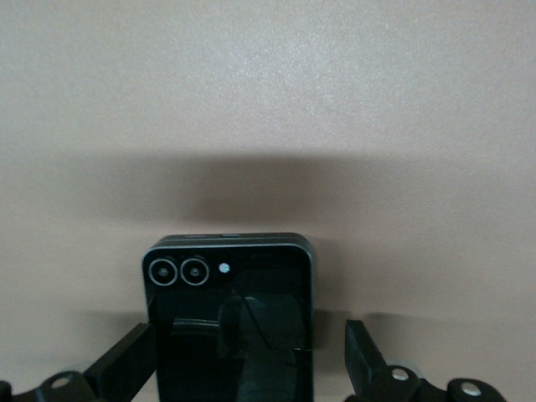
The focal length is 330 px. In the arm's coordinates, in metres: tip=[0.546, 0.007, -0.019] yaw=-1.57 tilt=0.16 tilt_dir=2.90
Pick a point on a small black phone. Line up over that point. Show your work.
Small black phone: at (230, 322)
Where the gripper would land: (250, 327)
Offset right in the picture ≈ -0.006 m
Offset up in the picture ≈ 0.018 m
Picture right, in the arm's axes = (cos(yaw), sin(yaw)) = (cos(-1.57), sin(-1.57)) = (0.001, -1.000)
Picture up, in the arm's axes = (-sin(yaw), cos(yaw)) = (1.000, 0.001)
Move = offset right × picture right + offset up × picture up = -0.006 × (0.001, -1.000) + 0.018 × (1.000, 0.001) = (0.018, 0.006) m
New position = tip + move = (0.546, 0.007) + (0.018, 0.006) = (0.564, 0.013) m
Distance to move = √(0.018² + 0.006²) = 0.019 m
Lined up to begin with (within 0.02 m)? 0.019 < 0.02, so yes
